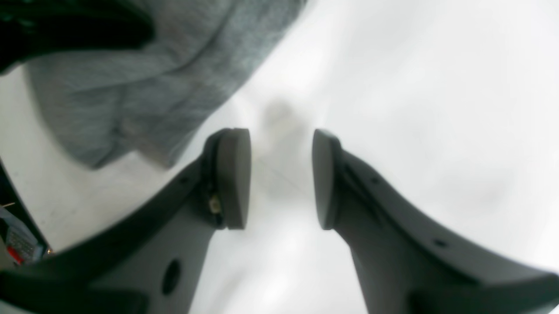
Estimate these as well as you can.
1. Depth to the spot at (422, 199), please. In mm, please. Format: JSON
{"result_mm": 139}
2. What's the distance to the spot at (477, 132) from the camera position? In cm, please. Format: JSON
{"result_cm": 13.5}
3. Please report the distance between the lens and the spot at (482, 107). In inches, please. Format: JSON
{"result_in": 5.3}
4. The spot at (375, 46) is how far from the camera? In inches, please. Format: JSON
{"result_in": 5.8}
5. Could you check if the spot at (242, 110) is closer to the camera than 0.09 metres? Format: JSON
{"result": false}
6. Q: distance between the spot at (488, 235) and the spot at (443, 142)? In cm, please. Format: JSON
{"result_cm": 5.6}
